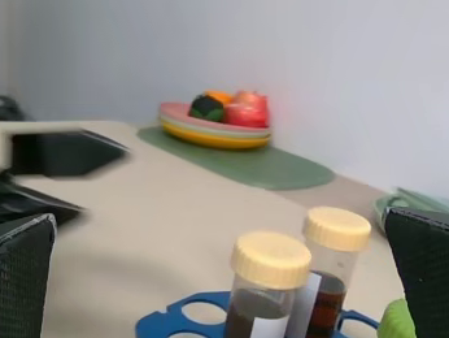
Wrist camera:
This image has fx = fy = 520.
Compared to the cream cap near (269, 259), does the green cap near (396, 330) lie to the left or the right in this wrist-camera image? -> right
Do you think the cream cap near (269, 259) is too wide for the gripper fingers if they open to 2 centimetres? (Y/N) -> Y
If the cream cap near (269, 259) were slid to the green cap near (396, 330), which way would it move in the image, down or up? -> down
